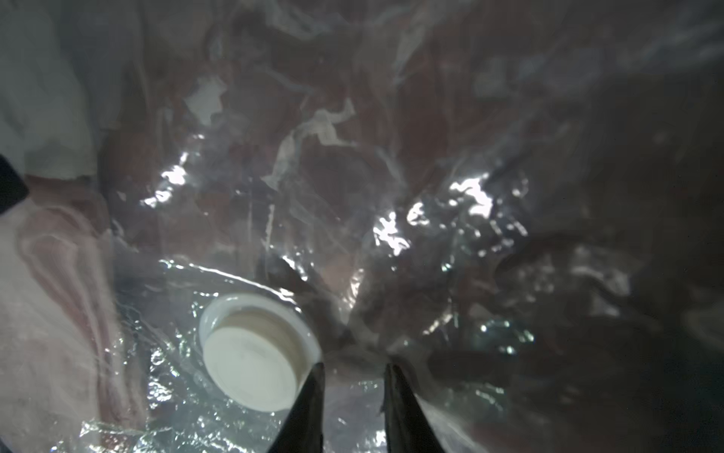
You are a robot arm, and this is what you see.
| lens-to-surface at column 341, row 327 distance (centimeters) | 10.0 |
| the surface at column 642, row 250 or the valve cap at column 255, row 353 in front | surface at column 642, row 250 |
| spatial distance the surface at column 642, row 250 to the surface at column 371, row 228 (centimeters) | 6.8 |
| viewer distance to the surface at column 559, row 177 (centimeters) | 6.3 |
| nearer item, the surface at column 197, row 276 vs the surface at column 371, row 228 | surface at column 371, row 228 |
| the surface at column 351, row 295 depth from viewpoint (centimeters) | 9.5 |
